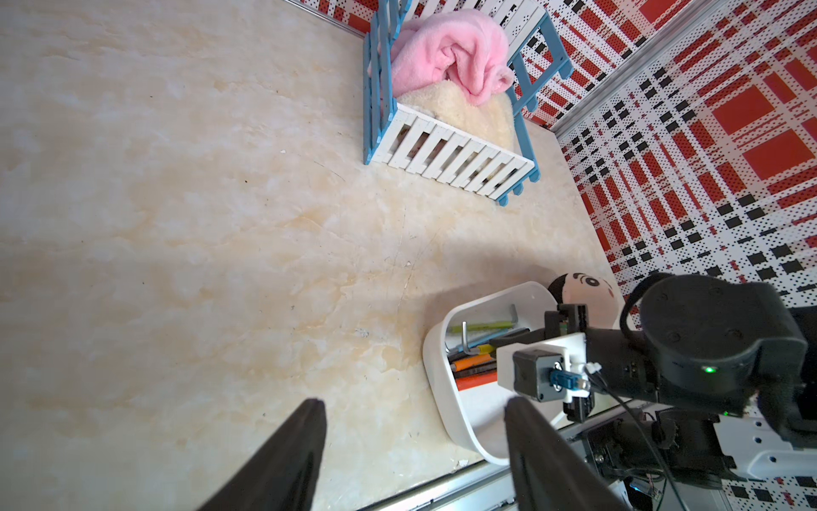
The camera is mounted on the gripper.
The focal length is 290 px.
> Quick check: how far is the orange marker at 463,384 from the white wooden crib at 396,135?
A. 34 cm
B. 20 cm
A
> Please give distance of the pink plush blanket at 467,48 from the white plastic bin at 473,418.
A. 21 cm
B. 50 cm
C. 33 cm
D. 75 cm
B
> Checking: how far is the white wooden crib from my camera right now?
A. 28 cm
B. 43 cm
B
